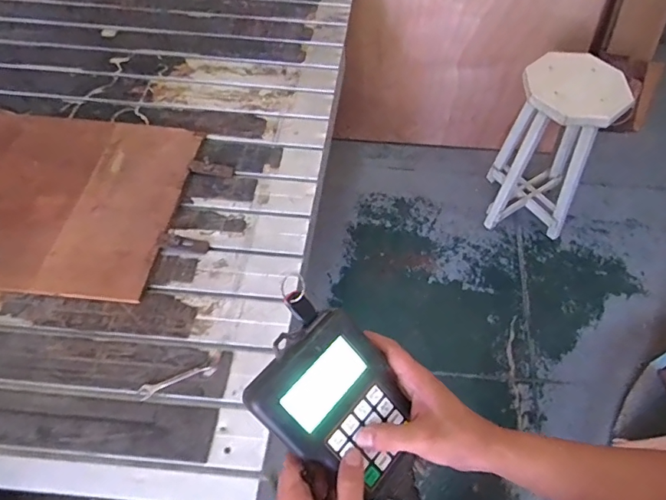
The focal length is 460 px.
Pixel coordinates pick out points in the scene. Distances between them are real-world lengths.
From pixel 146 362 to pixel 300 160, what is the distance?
0.538m

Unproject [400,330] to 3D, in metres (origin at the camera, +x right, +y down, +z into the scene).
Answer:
(0.249, 0.294, 1.669)

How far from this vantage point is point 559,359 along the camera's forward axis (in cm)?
155.2

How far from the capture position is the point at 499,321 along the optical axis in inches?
64.57

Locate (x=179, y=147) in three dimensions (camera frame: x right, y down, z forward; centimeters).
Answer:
(-34.9, -23.6, 110.2)

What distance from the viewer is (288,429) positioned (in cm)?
36.9

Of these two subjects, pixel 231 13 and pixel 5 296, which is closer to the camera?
pixel 5 296

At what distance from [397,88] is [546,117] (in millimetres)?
750

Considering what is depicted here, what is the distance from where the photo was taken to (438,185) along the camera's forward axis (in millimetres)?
1943

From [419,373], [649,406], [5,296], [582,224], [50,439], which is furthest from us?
[582,224]

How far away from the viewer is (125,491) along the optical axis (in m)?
0.737

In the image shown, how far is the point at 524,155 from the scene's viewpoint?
5.225ft

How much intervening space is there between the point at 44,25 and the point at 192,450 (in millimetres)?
1308

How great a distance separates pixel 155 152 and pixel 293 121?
1.064ft

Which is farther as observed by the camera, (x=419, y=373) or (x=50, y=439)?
(x=50, y=439)

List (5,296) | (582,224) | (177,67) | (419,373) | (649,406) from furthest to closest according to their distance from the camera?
(582,224) > (649,406) > (177,67) > (5,296) > (419,373)

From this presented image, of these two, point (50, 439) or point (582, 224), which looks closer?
point (50, 439)

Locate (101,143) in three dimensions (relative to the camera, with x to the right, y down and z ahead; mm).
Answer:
(-520, -241, 1102)

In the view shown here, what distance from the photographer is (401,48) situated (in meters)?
1.868

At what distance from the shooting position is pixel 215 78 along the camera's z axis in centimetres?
126.0

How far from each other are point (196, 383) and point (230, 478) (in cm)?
16.7

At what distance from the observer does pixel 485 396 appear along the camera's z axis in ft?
4.983

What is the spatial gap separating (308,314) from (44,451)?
24.70 inches
